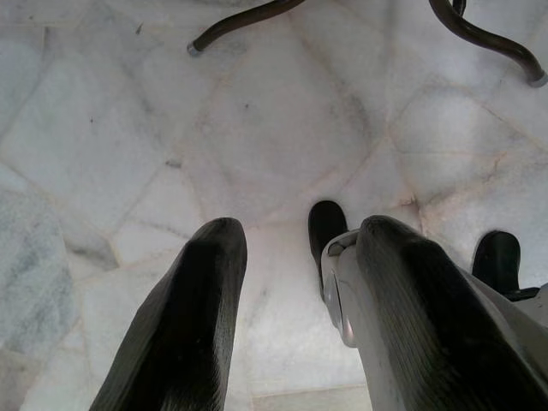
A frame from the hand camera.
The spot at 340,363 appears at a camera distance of 660 mm.
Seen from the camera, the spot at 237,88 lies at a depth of 689 mm.
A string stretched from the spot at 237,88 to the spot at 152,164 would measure 228 mm.
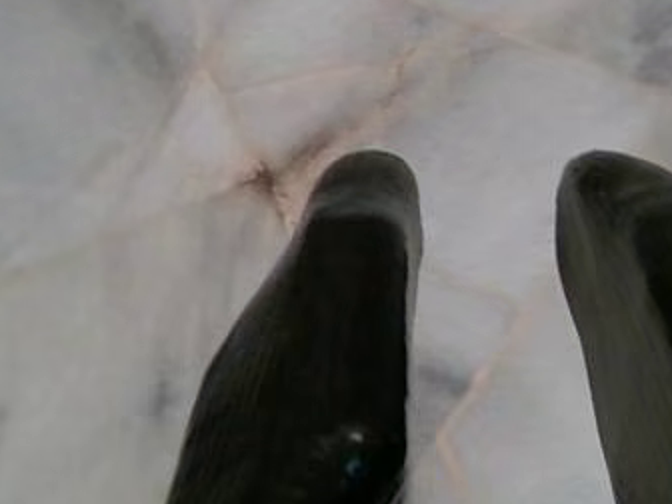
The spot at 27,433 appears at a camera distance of 798 mm.
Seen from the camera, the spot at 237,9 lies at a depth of 836 mm.
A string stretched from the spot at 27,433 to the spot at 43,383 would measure 48 mm.
